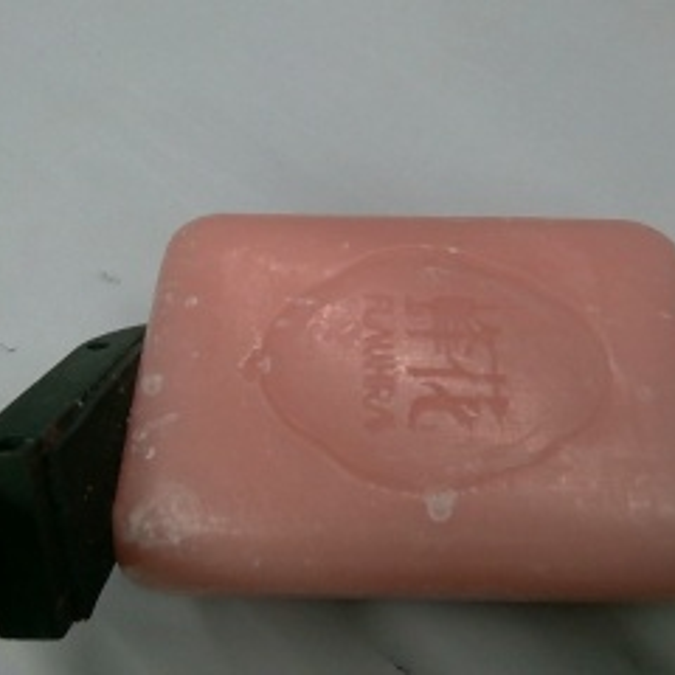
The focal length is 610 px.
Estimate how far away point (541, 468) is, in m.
0.07
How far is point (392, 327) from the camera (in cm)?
7.6
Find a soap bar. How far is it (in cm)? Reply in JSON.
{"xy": [428, 428], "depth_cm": 7.0}
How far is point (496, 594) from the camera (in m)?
0.07
